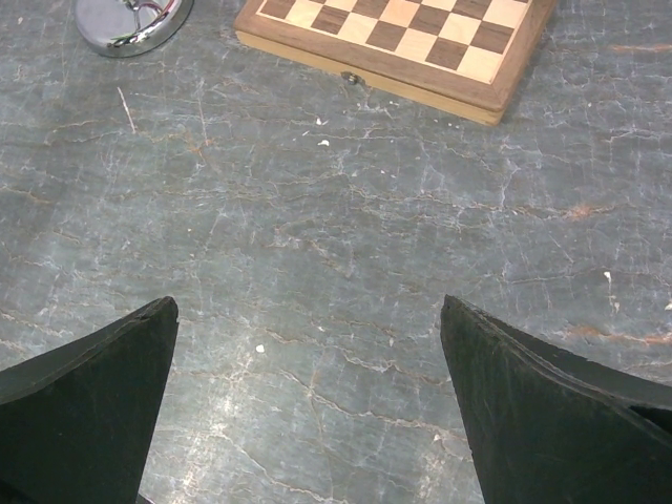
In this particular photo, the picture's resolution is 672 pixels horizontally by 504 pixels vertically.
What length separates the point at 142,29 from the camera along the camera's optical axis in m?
0.50

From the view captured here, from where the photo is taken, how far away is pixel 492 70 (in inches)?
16.17

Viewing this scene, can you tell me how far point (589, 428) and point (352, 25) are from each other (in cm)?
45.2

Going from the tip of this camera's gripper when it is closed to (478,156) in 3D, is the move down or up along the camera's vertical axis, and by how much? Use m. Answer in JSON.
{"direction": "up", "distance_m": 0.103}

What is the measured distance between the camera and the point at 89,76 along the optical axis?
1.672ft

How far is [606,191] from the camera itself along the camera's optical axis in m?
0.39

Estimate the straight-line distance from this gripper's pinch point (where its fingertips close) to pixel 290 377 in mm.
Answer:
245

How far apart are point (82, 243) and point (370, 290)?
292 mm

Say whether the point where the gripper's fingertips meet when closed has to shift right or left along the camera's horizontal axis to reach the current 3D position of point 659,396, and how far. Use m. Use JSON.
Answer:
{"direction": "right", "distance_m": 0.059}

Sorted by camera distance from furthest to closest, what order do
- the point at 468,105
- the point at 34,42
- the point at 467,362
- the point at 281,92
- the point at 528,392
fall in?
the point at 34,42
the point at 281,92
the point at 468,105
the point at 467,362
the point at 528,392

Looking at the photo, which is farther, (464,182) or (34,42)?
(34,42)

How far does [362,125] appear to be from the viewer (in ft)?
1.44

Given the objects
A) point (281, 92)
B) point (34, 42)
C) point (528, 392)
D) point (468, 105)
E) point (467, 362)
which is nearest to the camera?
point (528, 392)

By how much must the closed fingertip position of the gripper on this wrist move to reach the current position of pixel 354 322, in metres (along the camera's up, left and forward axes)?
(-0.042, -0.025, 0.234)

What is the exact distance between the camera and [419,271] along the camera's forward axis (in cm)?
39.0

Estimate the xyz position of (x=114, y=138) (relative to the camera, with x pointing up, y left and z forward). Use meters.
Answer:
(0.123, 0.239, 0.477)

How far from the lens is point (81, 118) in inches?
19.36

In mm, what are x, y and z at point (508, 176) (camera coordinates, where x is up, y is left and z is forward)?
(66, -151, 405)

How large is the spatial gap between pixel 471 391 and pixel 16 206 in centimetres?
52.1

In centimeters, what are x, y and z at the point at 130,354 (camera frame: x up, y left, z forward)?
(-2.5, 5.0, 10.8)

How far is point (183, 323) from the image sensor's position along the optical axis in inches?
15.85

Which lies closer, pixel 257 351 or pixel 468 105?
pixel 257 351

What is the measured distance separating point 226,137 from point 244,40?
0.11m

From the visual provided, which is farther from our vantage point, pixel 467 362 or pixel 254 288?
pixel 254 288

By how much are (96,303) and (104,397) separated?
37.2cm

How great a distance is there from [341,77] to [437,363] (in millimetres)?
291

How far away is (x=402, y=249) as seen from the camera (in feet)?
1.30
